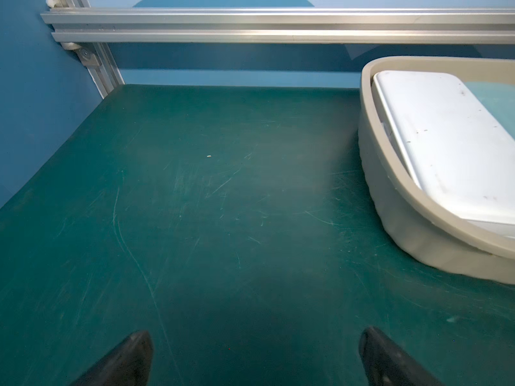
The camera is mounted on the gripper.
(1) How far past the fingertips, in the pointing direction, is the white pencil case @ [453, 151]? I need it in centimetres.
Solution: Something like 11.1 cm.
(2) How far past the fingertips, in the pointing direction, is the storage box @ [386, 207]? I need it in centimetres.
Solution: Something like 9.5 cm.
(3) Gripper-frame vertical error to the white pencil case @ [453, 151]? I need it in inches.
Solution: In the end effector's frame, the vertical correction needed to align with the white pencil case @ [453, 151] is 1.7 in up.
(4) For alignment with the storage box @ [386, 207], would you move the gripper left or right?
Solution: Right, that's it.
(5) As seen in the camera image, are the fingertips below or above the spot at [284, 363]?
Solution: The fingertips appear above the spot at [284, 363] in the camera image.
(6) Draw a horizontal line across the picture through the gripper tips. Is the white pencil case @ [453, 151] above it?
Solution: Yes.
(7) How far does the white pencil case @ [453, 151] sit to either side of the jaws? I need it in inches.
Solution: Roughly 6.2 in to the right for the white pencil case @ [453, 151].
